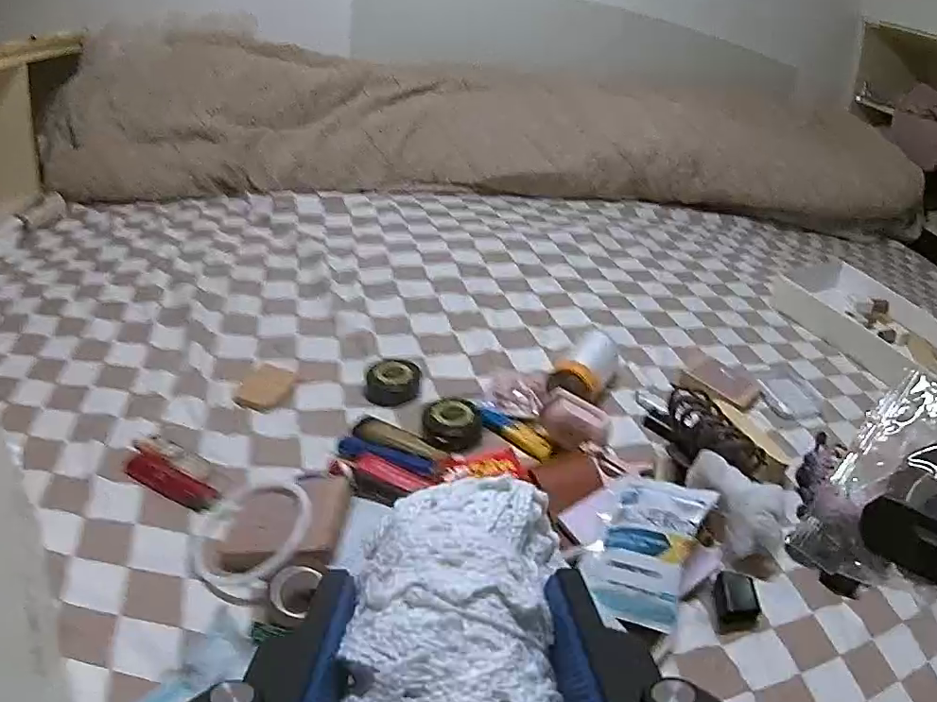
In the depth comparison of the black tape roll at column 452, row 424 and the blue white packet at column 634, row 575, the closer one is the blue white packet.
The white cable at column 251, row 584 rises 15 mm from the bed.
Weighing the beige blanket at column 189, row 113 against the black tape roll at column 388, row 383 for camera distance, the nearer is the black tape roll.
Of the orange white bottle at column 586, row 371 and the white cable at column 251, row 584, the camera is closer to the white cable.
